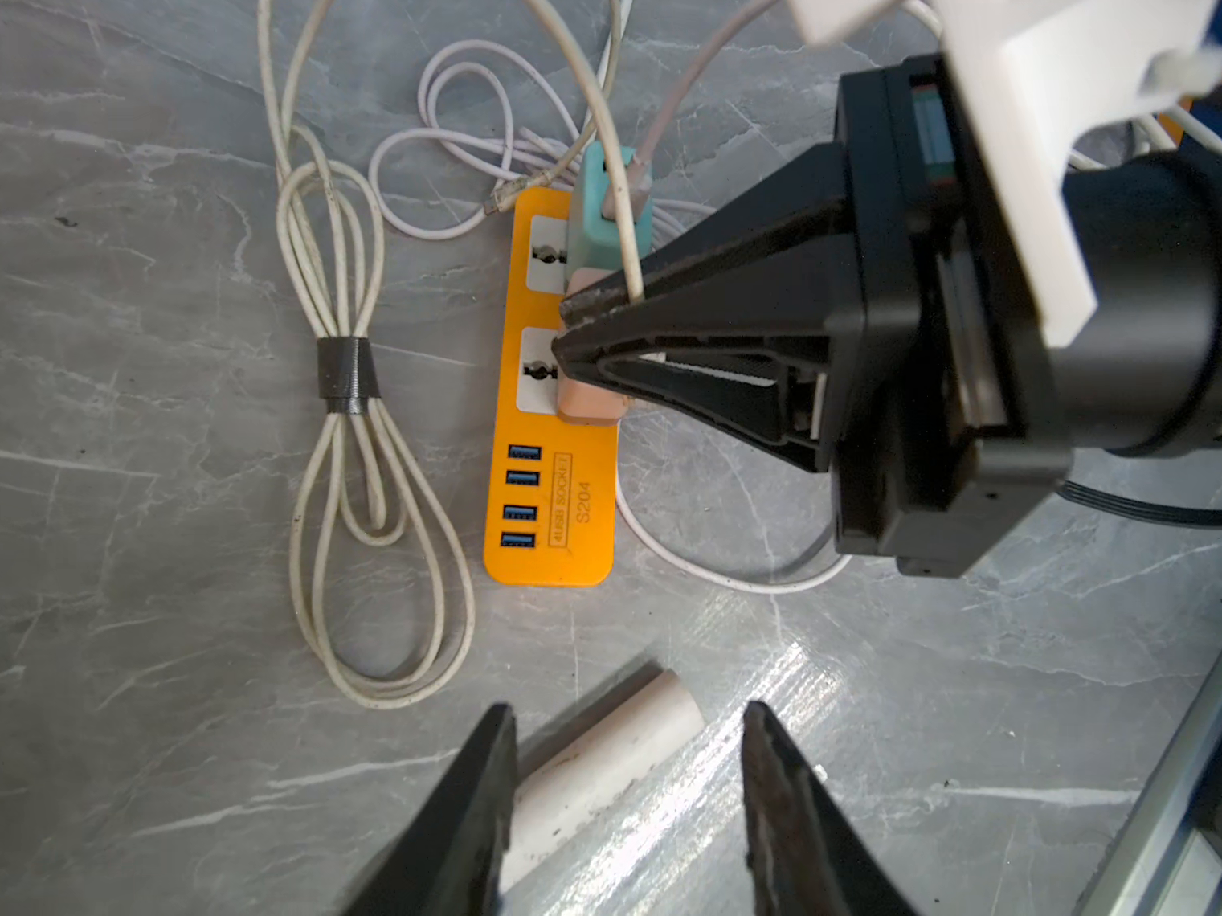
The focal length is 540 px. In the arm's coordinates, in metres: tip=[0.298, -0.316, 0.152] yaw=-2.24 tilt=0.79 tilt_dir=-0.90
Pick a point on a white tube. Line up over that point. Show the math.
White tube: pixel (598, 758)
Spot straight below the gripper: (557, 656)
Error right in the picture: about 0.015 m
Error up in the picture: about -0.032 m
Picture right, in the arm's axes = (cos(yaw), sin(yaw)) = (cos(-2.24), sin(-2.24)) = (-0.620, -0.784)
Picture up, in the arm's axes = (-sin(yaw), cos(yaw)) = (0.784, -0.620)
Move = error right * picture right + error up * picture up = 0.015 * (-0.620, -0.784) + (-0.032) * (0.784, -0.620) = (-0.034, 0.008) m
New position = tip + move = (0.298, -0.316) + (-0.034, 0.008) = (0.264, -0.308) m
Distance to move = sqrt((-0.034)^2 + 0.008^2) = 0.035 m
Lined up to begin with (within 0.02 m)? 0.035 >= 0.02, so no
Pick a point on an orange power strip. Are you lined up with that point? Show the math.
Orange power strip: pixel (549, 487)
Spot straight below the gripper: (557, 656)
Error right in the picture: about -0.008 m
Error up in the picture: about 0.060 m
Picture right, in the arm's axes = (cos(yaw), sin(yaw)) = (cos(-2.24), sin(-2.24)) = (-0.620, -0.784)
Picture up, in the arm's axes = (-sin(yaw), cos(yaw)) = (0.784, -0.620)
Move = error right * picture right + error up * picture up = -0.008 * (-0.620, -0.784) + 0.060 * (0.784, -0.620) = (0.052, -0.031) m
New position = tip + move = (0.298, -0.316) + (0.052, -0.031) = (0.350, -0.347) m
Distance to move = sqrt(0.052^2 + (-0.031)^2) = 0.061 m
Lined up (within 0.02 m)? 0.061 >= 0.02, so no
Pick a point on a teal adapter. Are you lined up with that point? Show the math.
Teal adapter: pixel (590, 239)
Spot straight below the gripper: (557, 656)
Error right in the picture: about 0.000 m
Error up in the picture: about 0.132 m
Picture right, in the arm's axes = (cos(yaw), sin(yaw)) = (cos(-2.24), sin(-2.24)) = (-0.620, -0.784)
Picture up, in the arm's axes = (-sin(yaw), cos(yaw)) = (0.784, -0.620)
Move = error right * picture right + error up * picture up = 0.000 * (-0.620, -0.784) + 0.132 * (0.784, -0.620) = (0.103, -0.082) m
New position = tip + move = (0.298, -0.316) + (0.103, -0.082) = (0.401, -0.398) m
Distance to move = sqrt(0.103^2 + (-0.082)^2) = 0.132 m
Lined up (within 0.02 m)? 0.132 >= 0.02, so no
